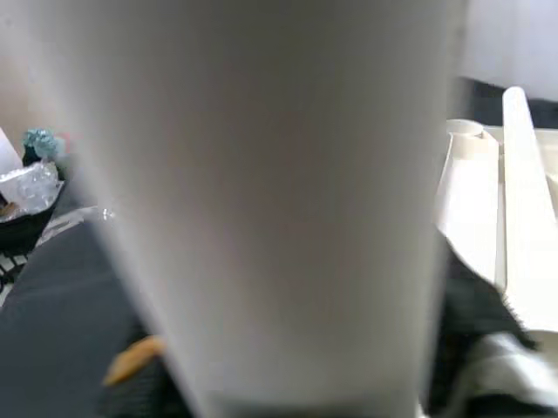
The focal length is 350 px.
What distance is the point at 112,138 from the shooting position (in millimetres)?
49

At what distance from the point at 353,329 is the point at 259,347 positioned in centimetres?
1.6

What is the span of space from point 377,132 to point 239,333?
3.9cm

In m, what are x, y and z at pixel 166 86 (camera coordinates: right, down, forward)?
(-0.014, -0.014, 0.043)

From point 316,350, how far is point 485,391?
30 millimetres

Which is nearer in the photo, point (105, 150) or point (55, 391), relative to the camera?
point (105, 150)

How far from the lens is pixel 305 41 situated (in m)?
0.041

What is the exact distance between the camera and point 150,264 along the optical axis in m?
0.059

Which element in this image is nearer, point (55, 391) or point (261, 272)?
point (261, 272)

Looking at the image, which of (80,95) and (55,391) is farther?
(55,391)

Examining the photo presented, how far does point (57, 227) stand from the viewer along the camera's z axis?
0.424m

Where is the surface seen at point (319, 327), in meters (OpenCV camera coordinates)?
(0.007, 0.020, 0.058)

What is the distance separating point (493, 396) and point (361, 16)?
0.063 meters

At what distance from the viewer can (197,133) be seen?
4.5cm

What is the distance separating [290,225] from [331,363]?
29mm

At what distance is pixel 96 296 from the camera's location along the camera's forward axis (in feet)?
1.041

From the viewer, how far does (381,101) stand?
0.045 metres

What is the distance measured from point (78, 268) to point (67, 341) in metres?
0.093

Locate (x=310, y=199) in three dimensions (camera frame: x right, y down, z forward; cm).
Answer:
(0.4, -0.1, 4.8)

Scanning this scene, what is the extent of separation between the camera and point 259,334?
0.059 m

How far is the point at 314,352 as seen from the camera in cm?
6.1
